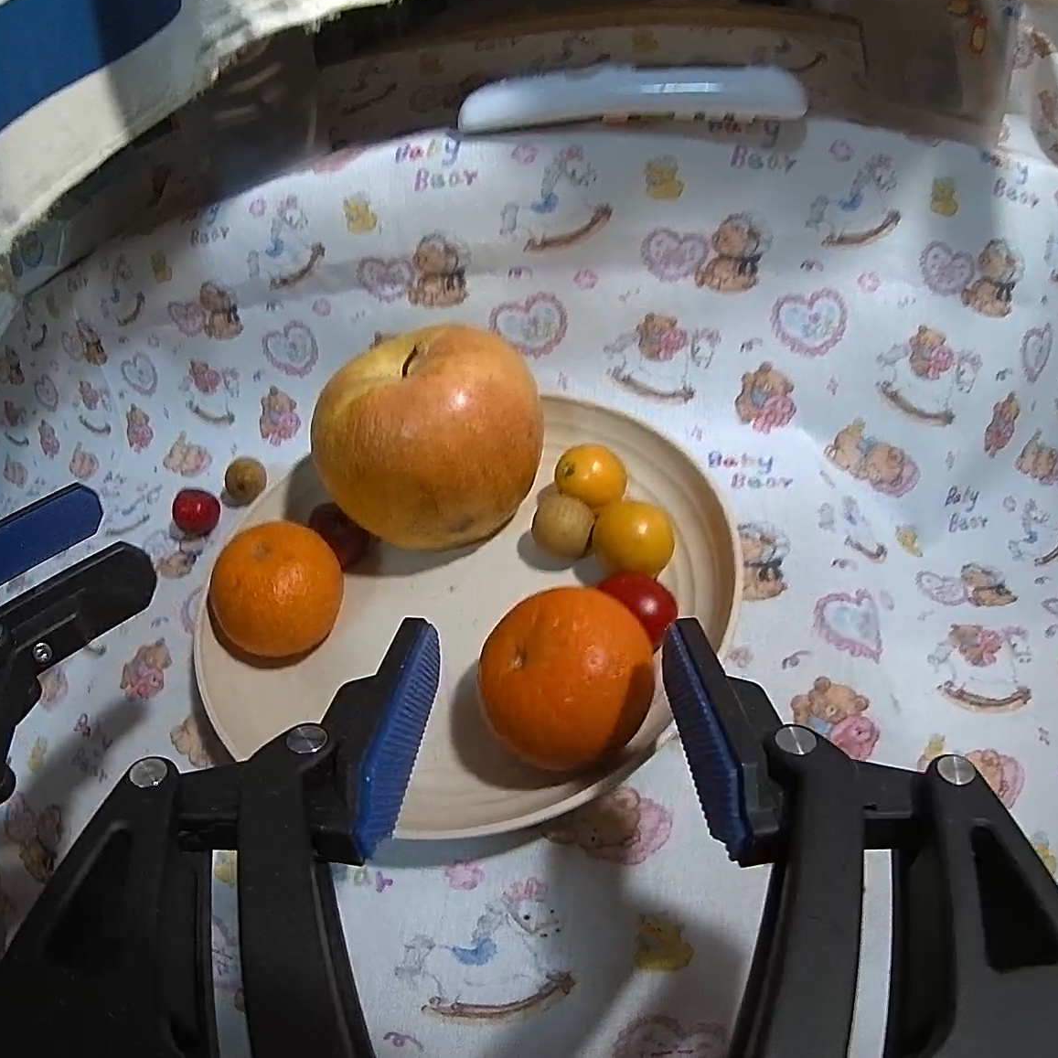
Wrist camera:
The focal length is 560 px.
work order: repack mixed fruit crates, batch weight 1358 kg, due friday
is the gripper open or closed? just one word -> open
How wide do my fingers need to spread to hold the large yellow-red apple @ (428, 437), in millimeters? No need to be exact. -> 81
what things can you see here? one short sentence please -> a plate with various round fruits on it, a few small ones beside it, a patterned cloth and black and blue gripper fingers.
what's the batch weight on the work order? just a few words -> 1358 kg
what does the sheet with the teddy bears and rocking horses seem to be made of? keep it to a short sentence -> it looks like it's made of printed fabric.
